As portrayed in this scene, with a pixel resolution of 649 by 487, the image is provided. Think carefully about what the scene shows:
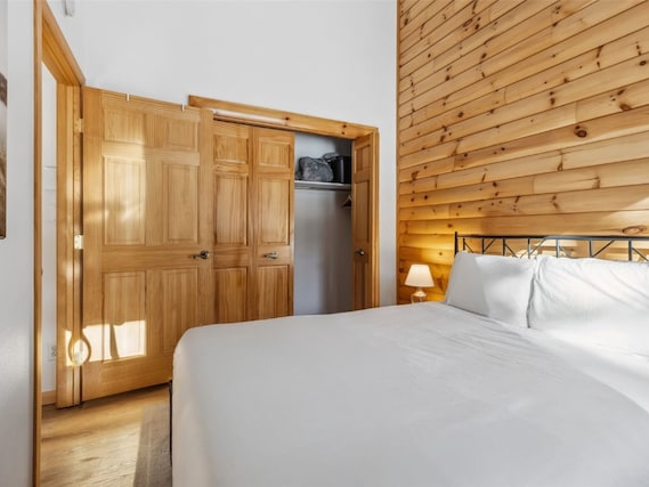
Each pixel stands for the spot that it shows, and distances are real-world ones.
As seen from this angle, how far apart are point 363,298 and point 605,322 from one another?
2.40 metres

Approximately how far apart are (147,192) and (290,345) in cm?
176

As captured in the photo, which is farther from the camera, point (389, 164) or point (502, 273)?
point (389, 164)

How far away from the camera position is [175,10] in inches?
106

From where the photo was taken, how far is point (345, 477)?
68cm

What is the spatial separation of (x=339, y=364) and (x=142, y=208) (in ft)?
6.55

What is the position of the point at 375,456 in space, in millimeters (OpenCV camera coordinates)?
(113, 467, 732)

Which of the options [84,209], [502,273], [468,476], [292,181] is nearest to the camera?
[468,476]

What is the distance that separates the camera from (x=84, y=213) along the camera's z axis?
2337 mm

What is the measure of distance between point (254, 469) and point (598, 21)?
2627 mm

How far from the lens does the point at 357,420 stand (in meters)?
0.87

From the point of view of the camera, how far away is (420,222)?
3.22 meters

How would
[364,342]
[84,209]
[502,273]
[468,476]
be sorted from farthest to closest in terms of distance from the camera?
[84,209]
[502,273]
[364,342]
[468,476]

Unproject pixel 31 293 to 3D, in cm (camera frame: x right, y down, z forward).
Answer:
(-121, 21, 144)

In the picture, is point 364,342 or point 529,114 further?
point 529,114

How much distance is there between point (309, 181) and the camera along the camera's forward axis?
12.6 ft

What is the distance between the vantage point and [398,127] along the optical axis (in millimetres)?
3532

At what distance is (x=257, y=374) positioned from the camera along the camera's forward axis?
3.84 feet

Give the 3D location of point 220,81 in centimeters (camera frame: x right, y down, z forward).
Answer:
(-87, -136, 286)

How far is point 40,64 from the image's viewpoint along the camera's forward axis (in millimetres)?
1511

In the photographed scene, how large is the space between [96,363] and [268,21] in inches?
121

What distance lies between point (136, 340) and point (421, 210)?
2.62m

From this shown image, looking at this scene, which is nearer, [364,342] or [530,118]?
[364,342]
